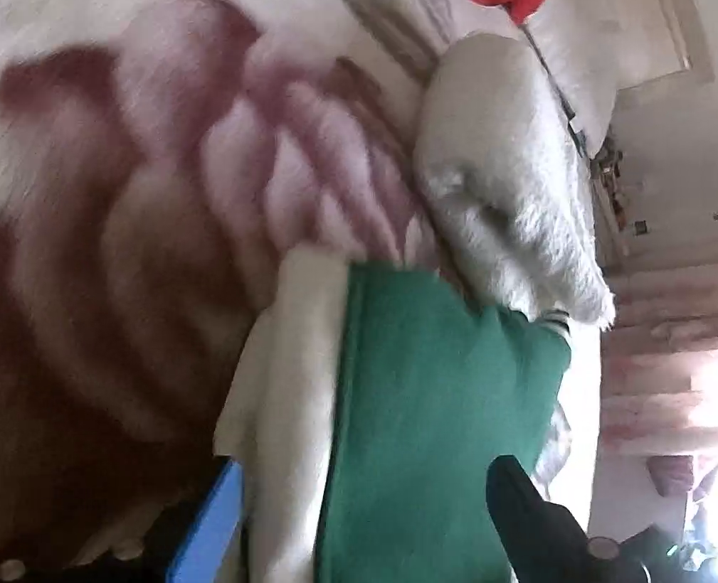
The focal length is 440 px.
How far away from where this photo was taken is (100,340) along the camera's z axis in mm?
124

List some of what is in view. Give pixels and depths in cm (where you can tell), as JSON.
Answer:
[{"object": "fluffy white cloth", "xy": [508, 175], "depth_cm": 27.1}, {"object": "green garment", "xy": [430, 432]}, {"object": "patterned blanket", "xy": [4, 289], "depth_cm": 10.0}]

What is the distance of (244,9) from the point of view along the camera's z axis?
19.5 cm

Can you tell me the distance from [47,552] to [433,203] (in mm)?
294

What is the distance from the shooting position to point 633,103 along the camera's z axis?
44.01 inches

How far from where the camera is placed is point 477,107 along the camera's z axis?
28.8 cm

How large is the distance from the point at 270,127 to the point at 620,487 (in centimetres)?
151.2

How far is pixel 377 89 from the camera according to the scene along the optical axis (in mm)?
285

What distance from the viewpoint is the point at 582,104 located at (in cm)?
91.1

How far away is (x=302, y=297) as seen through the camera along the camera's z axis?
0.539ft

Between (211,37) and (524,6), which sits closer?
(211,37)

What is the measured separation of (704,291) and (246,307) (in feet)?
5.091

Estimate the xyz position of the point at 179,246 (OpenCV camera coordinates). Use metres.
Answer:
(-0.066, -0.018, 0.153)

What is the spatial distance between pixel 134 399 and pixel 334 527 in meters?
0.083

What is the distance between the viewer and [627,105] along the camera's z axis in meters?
1.136

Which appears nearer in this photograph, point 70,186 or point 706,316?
point 70,186

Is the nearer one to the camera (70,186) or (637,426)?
(70,186)

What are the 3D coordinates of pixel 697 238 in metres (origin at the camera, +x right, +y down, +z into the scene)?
(1.304, -0.250, 1.312)
